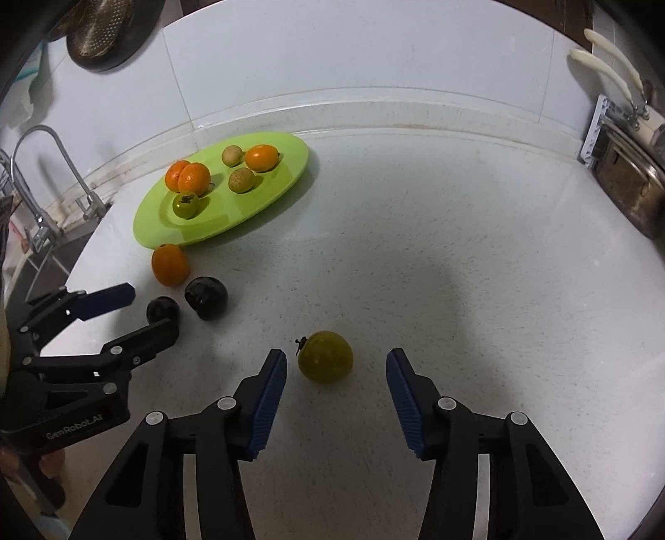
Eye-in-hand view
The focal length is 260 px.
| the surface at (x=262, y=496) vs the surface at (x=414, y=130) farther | the surface at (x=414, y=130) |
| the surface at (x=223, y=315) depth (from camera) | 16cm |
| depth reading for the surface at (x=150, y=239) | 19cm |
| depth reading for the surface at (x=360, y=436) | 11cm |
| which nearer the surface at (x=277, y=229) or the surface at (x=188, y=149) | the surface at (x=277, y=229) |
